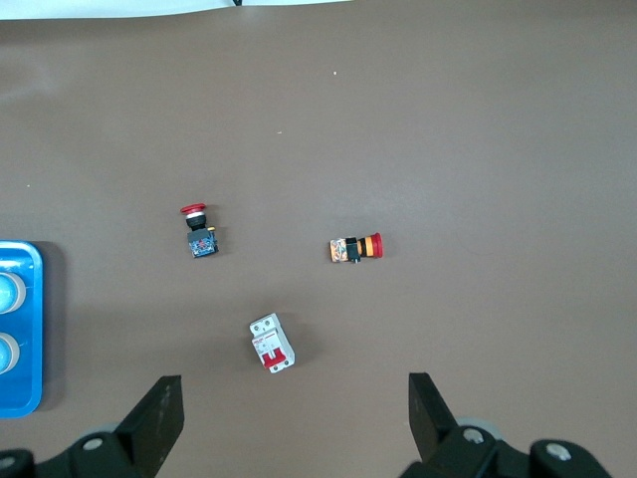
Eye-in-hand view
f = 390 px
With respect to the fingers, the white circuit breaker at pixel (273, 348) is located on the left.
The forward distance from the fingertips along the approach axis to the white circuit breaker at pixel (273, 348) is 14.1 in.
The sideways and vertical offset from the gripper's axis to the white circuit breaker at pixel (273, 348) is 2.0 in to the left and 5.2 in down.
